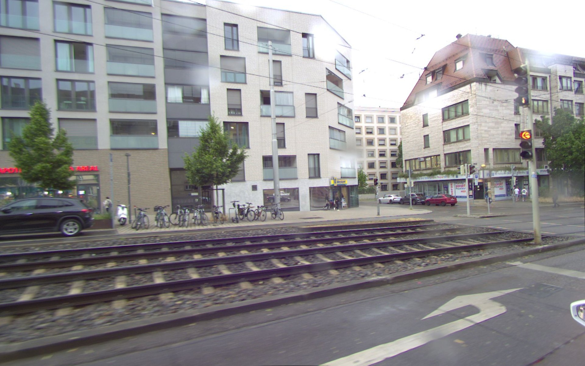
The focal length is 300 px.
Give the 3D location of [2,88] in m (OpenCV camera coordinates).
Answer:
(-21.34, -6.78, 21.89)

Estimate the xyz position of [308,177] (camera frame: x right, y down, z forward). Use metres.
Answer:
(1.38, -0.71, 29.27)

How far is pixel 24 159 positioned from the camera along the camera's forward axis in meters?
15.3

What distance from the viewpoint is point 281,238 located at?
34.8 feet

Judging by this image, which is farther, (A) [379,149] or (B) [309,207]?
(A) [379,149]

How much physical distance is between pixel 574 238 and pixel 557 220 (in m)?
8.26

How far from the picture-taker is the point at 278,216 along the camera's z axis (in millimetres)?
19818

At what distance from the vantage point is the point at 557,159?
116 feet

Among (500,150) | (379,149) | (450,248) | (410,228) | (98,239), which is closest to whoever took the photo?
(450,248)

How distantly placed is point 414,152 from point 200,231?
144 feet

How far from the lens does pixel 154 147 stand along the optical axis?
24823 mm

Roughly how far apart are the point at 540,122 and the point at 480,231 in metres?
36.7

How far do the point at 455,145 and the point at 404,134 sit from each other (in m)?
10.3

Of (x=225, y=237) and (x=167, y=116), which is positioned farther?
(x=167, y=116)

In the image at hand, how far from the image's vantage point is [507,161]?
39.8 meters

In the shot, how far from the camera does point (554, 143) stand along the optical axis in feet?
115

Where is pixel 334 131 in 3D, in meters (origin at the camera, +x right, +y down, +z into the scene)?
(4.28, -5.59, 32.51)

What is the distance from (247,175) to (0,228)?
17570mm

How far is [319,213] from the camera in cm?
2247

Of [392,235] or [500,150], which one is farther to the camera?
[500,150]

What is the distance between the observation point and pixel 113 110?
23.9 metres

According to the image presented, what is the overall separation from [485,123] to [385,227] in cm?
3358

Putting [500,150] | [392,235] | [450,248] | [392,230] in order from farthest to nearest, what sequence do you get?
[500,150] > [392,230] > [392,235] > [450,248]
